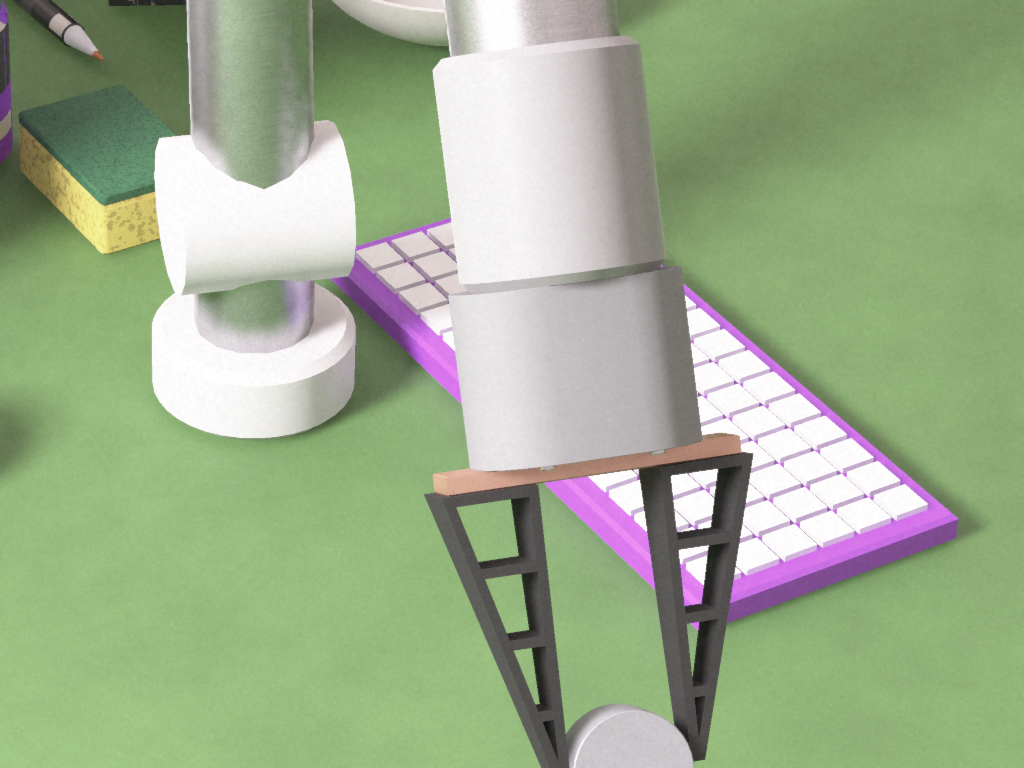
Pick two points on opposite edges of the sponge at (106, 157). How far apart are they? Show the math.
Physical span ≈ 6.4 cm
Opposite edges: (57, 207), (152, 113)
Span in pixels = √((152 - 57)² + (207 - 113)²) = 134 px
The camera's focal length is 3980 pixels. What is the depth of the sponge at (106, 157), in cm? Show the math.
Depth = focal length × physical span / span in pixels = 3980 × 6.4 / 134 = 190.1 cm
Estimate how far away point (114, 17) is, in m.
2.002
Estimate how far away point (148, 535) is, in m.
1.649
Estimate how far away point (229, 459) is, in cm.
169.6
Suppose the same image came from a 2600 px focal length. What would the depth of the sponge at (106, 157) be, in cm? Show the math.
Depth = focal length × physical span / span in pixels = 2600 × 6.4 / 134 = 124.2 cm
